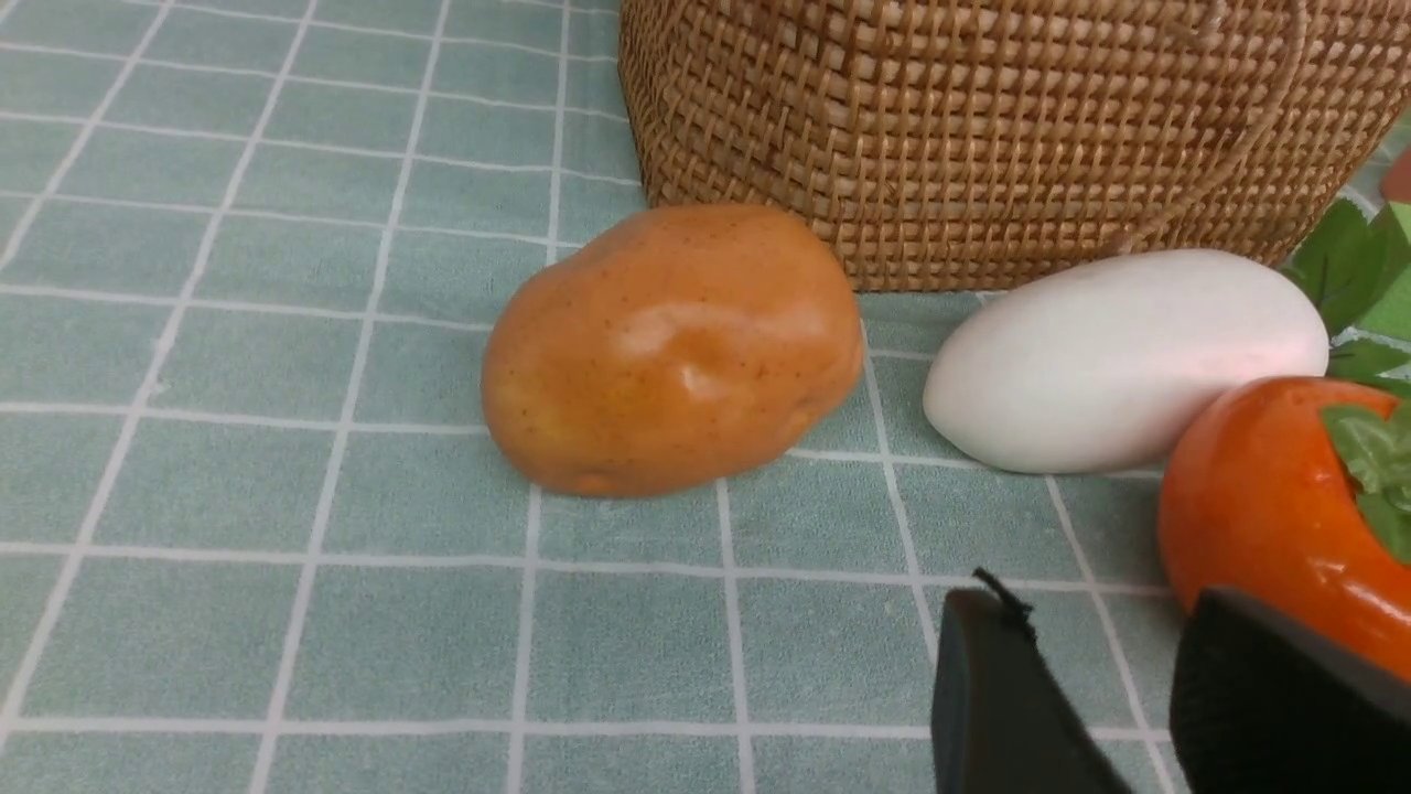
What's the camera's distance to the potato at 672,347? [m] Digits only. 0.216
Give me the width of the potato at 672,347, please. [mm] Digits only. 91
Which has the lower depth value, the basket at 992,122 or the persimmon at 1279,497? persimmon
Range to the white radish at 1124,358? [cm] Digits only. 26.0
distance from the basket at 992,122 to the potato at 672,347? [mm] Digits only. 131
